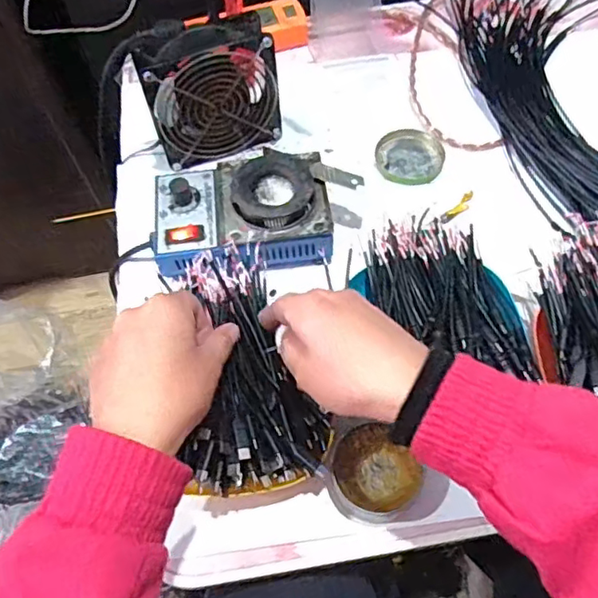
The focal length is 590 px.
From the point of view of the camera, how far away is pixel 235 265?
452 mm

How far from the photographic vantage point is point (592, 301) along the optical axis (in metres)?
0.426

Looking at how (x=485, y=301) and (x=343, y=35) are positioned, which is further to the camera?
(x=343, y=35)

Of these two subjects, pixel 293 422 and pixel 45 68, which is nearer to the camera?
pixel 293 422

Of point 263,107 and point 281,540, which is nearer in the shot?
point 281,540

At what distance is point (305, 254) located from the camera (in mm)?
482

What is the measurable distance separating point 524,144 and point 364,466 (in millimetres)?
348

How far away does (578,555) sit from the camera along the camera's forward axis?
264 millimetres

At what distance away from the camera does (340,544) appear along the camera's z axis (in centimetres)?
40.1

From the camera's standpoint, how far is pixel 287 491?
40.5cm

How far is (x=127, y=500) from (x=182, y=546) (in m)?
0.141

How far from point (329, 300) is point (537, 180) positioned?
31.0cm

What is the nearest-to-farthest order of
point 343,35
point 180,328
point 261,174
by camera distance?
point 180,328 → point 261,174 → point 343,35

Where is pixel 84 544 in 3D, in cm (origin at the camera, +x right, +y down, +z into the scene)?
(-9.8, 11.3, 26.8)

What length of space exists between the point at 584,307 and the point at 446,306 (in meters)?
0.100

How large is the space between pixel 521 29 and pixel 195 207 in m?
0.420

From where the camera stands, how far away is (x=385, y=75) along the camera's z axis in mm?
626

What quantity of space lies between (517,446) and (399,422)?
0.189ft

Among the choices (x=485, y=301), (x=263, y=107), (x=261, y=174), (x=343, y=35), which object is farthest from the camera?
(x=343, y=35)

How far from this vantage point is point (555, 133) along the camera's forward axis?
56.1 centimetres

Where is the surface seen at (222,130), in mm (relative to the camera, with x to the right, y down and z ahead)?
(-72, -158, 549)

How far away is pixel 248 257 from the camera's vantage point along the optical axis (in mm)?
470

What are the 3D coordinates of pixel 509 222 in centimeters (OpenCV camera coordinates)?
(18.9, -6.8, 52.6)
